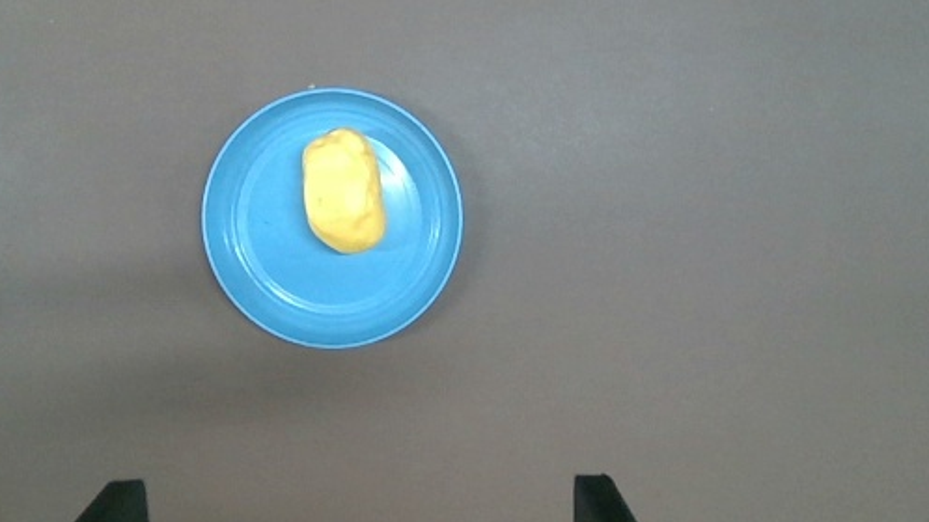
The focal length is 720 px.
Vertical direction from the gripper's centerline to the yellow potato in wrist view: up
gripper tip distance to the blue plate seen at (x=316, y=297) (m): 0.41
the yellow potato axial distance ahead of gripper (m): 0.36
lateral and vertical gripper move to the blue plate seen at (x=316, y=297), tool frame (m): 0.06 to the left, 0.04 down
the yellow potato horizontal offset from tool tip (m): 0.03 to the left
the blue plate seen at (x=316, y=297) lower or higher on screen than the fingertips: higher
